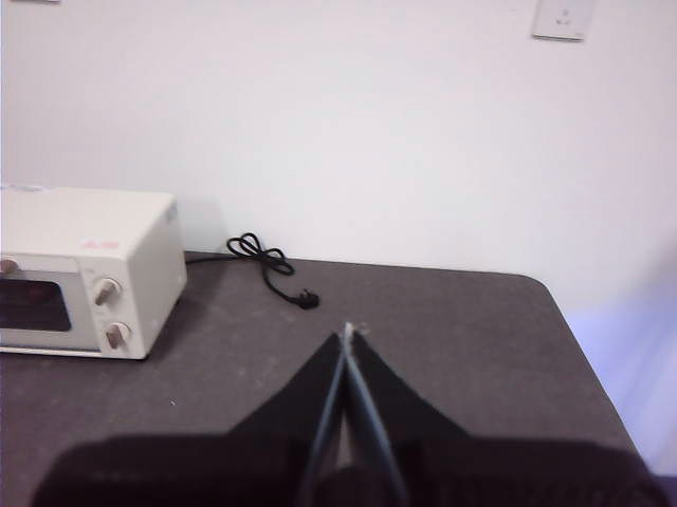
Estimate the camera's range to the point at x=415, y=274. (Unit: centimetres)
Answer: 100.1cm.
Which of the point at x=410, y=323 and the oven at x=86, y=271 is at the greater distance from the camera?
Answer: The point at x=410, y=323.
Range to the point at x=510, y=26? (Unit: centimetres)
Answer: 77.1cm.
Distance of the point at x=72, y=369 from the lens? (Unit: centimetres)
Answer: 70.4cm.
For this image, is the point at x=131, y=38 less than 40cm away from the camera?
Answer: No.
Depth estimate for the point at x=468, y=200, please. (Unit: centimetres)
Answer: 93.3cm.
